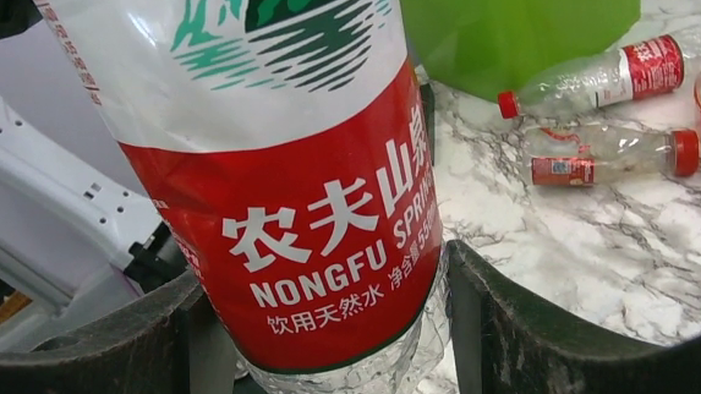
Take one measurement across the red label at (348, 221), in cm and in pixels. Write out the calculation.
Real size ≈ 5.5 cm
Edges: (192, 266), (434, 197)
Size in the image = √((434 − 192)² + (266 − 197)²) = 252 px
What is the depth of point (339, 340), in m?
0.103
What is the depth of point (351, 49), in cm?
8.1
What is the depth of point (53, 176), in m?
0.434
